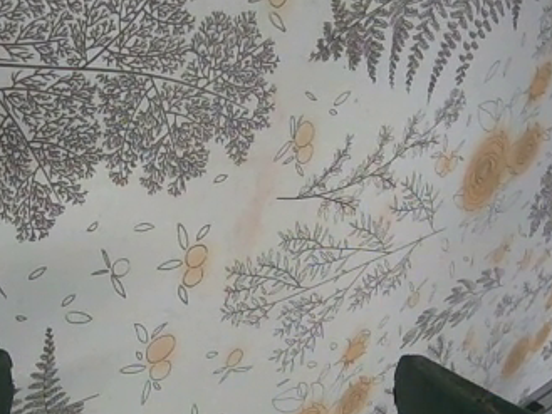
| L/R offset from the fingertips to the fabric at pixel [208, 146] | 0.1 cm right |
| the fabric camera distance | 21.5 cm |
